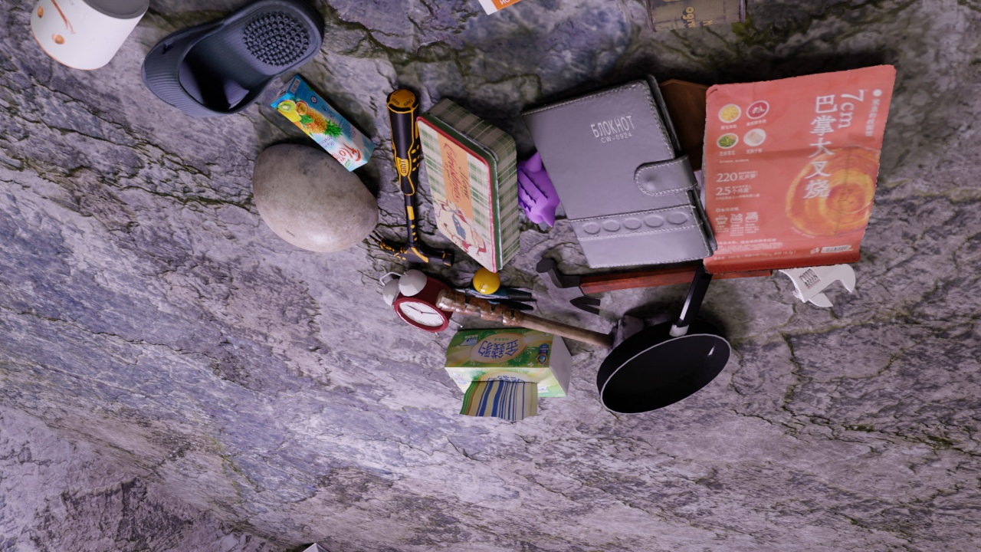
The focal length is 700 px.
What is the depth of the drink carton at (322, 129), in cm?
82.9
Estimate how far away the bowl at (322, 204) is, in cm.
92.5
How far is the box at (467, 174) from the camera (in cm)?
82.8
